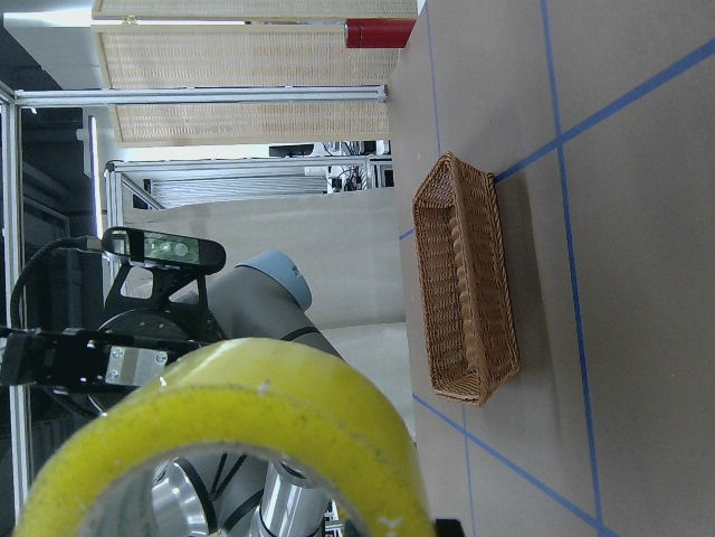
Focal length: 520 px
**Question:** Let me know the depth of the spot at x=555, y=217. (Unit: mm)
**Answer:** Close to 560 millimetres.

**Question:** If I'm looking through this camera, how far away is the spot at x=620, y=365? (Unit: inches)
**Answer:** The camera is 18.4 inches from the spot at x=620, y=365.

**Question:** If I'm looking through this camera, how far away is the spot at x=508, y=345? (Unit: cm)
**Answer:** I'd say 66.8 centimetres.

